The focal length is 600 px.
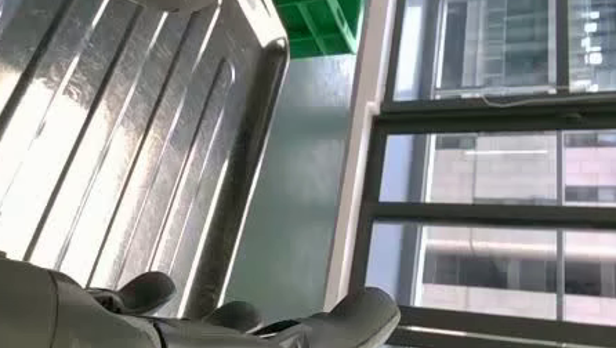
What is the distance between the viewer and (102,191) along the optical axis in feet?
0.968

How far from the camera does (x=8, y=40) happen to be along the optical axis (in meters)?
0.237

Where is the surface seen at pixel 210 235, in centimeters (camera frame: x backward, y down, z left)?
(-39.2, 4.1, 6.5)

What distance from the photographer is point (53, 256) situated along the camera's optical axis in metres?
0.263

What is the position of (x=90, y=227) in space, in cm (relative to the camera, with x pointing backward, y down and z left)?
(-28.6, 2.7, 10.9)

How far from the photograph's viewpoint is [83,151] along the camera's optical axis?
282 mm

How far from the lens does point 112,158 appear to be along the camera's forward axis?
0.993 feet

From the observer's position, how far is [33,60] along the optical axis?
250 millimetres

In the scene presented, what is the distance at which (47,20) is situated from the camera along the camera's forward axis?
259mm

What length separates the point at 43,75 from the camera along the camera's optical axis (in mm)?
256

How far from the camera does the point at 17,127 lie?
24.2 centimetres
